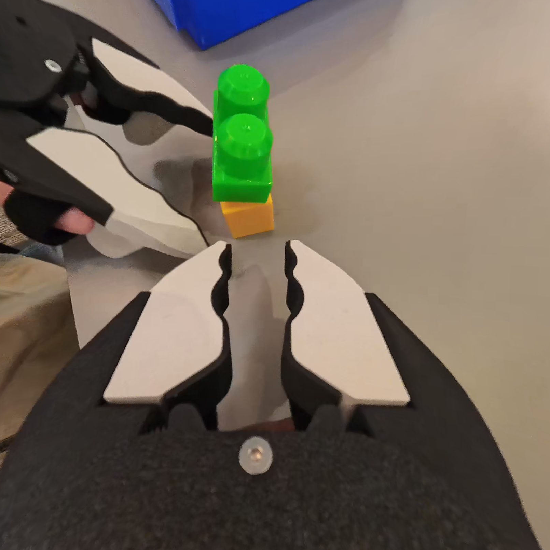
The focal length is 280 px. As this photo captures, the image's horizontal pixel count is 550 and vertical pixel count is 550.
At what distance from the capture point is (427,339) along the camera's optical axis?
0.586 ft

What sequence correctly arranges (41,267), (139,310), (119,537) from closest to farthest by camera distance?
(119,537) → (139,310) → (41,267)

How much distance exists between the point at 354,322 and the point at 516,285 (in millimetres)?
167

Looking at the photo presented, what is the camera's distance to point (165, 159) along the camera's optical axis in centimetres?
22.0

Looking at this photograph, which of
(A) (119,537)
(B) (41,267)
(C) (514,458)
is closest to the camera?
(A) (119,537)

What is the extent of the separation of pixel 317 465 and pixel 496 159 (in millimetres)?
260

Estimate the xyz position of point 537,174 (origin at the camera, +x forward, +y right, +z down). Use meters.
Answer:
(0.211, 0.191, -0.074)

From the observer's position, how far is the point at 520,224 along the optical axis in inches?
7.86

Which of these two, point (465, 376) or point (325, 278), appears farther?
point (465, 376)

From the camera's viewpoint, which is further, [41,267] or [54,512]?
[41,267]

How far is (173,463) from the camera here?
0.05m

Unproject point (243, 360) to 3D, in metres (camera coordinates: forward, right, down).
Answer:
(0.175, -0.021, 0.054)

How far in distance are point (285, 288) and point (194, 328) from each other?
0.372 feet

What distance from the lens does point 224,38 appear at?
254 millimetres

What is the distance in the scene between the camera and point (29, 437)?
54 millimetres

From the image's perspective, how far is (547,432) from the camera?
6.45 inches

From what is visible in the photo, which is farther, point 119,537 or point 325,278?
point 325,278

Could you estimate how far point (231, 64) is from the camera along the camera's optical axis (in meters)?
0.25

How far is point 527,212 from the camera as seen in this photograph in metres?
0.20

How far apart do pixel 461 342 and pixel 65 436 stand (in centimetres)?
19.9

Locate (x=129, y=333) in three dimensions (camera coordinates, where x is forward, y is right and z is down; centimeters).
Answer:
(7.6, -4.1, 1.6)

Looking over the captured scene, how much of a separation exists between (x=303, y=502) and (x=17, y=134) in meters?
0.15

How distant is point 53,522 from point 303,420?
142mm
